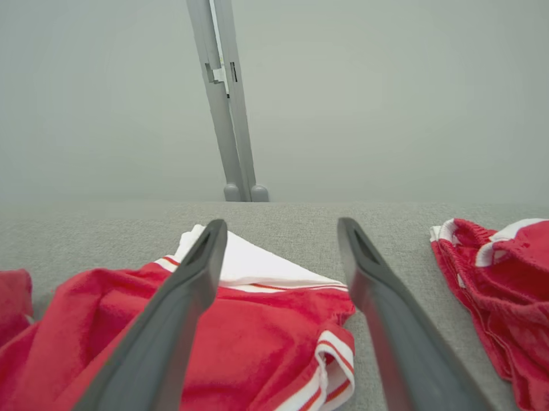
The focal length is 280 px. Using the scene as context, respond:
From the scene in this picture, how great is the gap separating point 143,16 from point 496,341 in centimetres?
67.4

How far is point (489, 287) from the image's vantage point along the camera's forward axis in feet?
0.572

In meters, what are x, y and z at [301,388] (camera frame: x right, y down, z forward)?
(0.013, 0.091, 0.139)

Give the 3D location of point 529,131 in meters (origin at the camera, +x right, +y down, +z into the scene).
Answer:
(0.460, -0.135, 0.498)

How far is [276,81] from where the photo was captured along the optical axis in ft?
1.738

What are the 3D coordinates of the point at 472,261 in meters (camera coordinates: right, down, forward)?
(0.140, 0.040, 0.199)

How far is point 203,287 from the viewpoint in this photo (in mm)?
84

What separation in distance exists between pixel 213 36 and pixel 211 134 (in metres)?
0.192

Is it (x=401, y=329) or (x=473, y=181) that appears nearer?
(x=401, y=329)

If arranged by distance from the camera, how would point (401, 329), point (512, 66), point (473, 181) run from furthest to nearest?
point (473, 181)
point (512, 66)
point (401, 329)

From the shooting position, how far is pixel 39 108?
0.657 meters

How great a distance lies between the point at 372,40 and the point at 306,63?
4.49 inches

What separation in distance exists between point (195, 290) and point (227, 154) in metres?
0.587

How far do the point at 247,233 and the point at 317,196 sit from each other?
1.247 ft

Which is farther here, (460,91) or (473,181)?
(473,181)

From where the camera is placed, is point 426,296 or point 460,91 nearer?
point 426,296

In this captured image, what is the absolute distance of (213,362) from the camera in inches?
5.95

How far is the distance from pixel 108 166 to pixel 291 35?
0.547 meters

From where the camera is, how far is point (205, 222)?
1.060 ft

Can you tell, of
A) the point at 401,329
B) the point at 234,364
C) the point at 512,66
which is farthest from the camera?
the point at 512,66

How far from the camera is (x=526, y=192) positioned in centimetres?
55.9

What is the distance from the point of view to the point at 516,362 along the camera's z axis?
0.146m

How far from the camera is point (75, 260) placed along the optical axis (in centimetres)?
27.5
